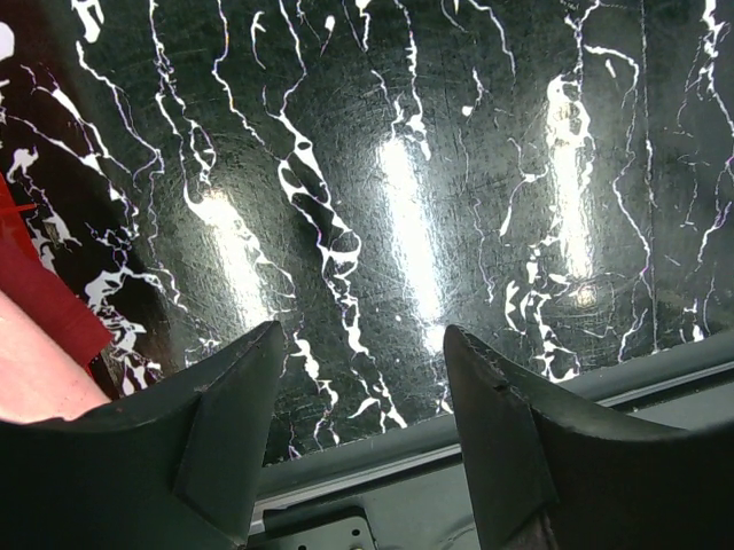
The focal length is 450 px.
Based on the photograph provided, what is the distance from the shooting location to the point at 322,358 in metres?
0.29

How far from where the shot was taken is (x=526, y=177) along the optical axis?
0.903ft

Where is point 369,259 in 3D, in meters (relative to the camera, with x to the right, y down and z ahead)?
(0.001, -0.012, 0.277)

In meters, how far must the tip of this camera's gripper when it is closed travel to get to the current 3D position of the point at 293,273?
0.13

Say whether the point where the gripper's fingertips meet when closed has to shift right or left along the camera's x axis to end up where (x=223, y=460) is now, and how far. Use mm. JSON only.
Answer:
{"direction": "left", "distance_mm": 28}

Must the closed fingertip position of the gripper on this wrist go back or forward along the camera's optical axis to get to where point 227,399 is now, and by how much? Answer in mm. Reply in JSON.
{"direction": "back", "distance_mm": 56}

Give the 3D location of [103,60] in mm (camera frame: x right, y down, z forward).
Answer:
(-138, -114, 230)

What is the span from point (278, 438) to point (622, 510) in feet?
0.91

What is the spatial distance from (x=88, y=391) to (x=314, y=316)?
4.99 inches

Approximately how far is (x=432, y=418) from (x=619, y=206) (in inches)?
7.45

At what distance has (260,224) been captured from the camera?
0.862 feet

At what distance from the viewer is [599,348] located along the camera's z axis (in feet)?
1.04

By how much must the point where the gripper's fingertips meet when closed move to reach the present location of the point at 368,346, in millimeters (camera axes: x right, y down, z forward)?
(2, 25, 144)

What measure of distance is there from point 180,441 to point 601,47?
0.30 metres

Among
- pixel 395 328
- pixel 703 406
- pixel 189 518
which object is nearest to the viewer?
pixel 189 518

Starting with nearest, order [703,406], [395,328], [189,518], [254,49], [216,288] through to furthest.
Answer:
[189,518], [254,49], [216,288], [395,328], [703,406]

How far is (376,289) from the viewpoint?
0.28 meters

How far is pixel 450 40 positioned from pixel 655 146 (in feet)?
0.49

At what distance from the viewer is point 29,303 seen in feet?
0.61

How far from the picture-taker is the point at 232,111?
24.5 cm

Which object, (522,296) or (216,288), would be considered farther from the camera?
(522,296)

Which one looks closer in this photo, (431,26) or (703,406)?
(431,26)

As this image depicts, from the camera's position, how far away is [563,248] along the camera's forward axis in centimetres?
29.1

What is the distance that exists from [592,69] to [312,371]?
25.3 centimetres

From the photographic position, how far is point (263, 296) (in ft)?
0.90

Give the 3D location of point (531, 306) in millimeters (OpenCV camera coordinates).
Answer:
(109, 18, 300)
